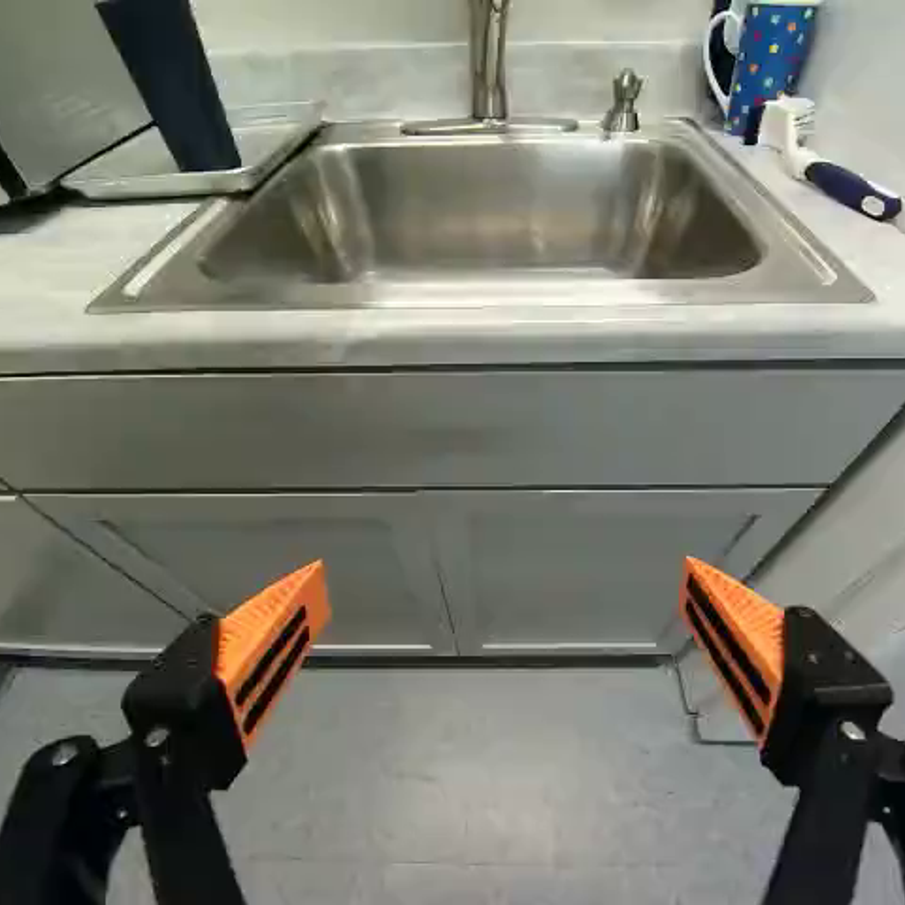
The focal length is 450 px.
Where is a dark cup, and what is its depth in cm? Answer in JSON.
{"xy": [172, 85], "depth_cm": 41.3}
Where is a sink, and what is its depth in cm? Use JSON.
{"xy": [502, 212], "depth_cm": 64.1}
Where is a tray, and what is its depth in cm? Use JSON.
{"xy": [163, 185], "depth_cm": 45.2}
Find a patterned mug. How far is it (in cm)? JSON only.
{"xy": [770, 63], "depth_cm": 51.7}
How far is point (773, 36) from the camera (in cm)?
49.8
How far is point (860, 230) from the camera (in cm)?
40.2
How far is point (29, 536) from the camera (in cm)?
52.7
